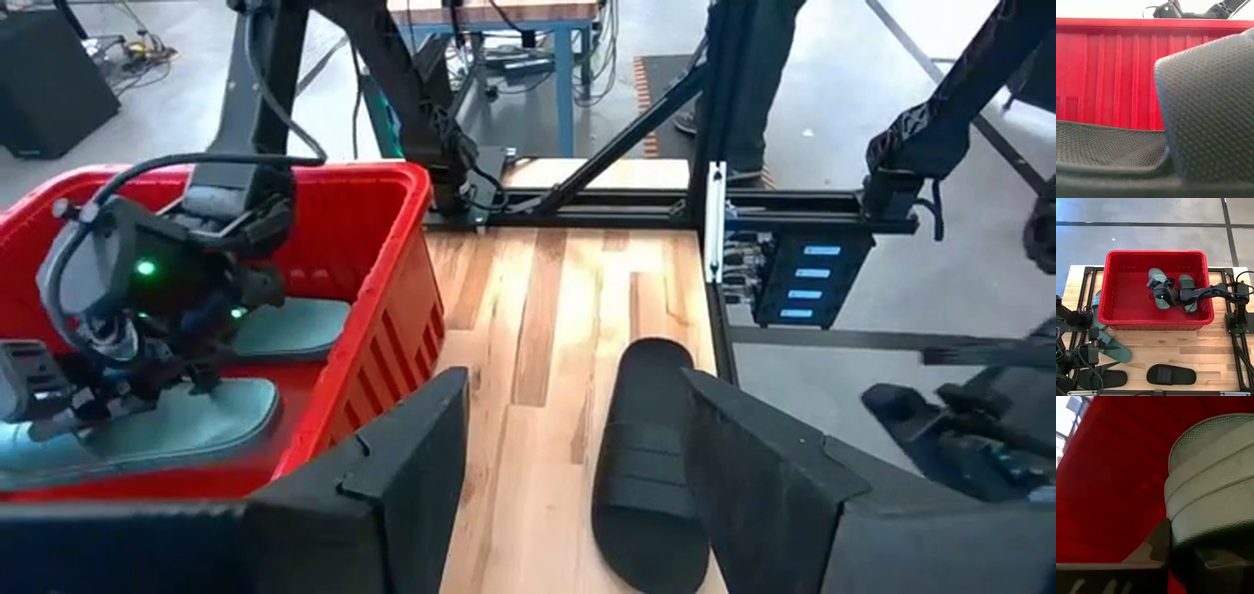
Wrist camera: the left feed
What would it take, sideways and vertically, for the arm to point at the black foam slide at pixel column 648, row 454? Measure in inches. 3.5 in to the right / 8.9 in down
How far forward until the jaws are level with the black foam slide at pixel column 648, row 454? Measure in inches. ~11.5 in
